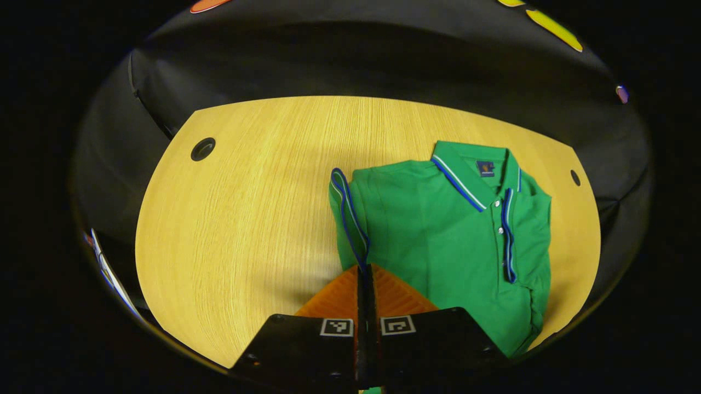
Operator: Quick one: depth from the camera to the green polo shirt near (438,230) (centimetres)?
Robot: 16.8 centimetres.
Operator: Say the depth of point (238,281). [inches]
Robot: Point (238,281) sits about 6.0 inches away.
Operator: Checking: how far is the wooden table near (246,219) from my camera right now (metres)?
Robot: Depth: 0.180 metres.
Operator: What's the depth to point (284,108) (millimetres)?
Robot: Roughly 238 millimetres.
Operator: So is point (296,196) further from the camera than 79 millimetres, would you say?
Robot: Yes.
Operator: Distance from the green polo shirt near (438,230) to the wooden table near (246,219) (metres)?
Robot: About 0.217 metres, straight-line.
